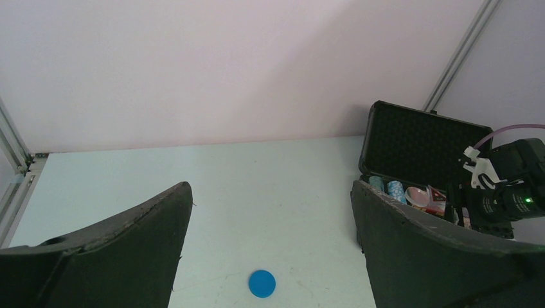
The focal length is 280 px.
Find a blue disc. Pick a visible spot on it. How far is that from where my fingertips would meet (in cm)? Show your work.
Where the fingertips would meet: pixel (271, 188), depth ≈ 14.9 cm
Blue disc: pixel (262, 282), depth ≈ 51.1 cm
Forward = object depth - fingertip depth = 51.1 - 14.9 = 36.2 cm
Right of the fingertips ≈ -2.0 cm
Down from the fingertips ≈ 22.0 cm
Total distance = √(forward² + right² + down²) = √(36.2² + (-2.0)² + 22.0²) = 42.4 cm
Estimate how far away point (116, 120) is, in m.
0.671
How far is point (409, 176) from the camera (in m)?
0.720
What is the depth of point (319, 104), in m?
0.817
